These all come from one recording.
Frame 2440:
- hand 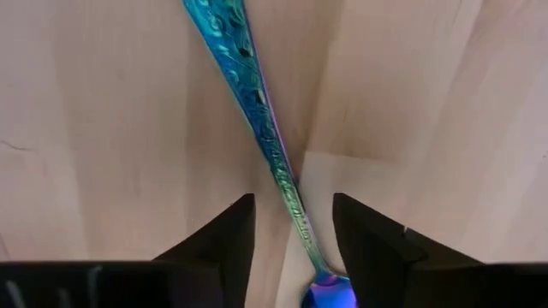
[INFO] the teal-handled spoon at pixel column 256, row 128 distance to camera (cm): 9.4
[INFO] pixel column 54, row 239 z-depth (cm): 11.9
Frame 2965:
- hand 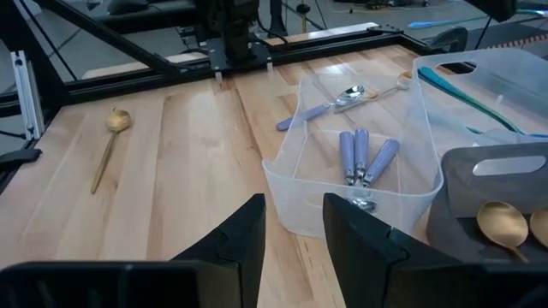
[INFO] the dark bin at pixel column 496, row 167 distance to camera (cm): 23.6
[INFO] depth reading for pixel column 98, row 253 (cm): 27.1
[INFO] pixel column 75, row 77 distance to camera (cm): 60.4
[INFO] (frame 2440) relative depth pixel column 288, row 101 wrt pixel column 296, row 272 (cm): -3.1
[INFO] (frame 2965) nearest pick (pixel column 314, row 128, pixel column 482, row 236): pixel column 482, row 236
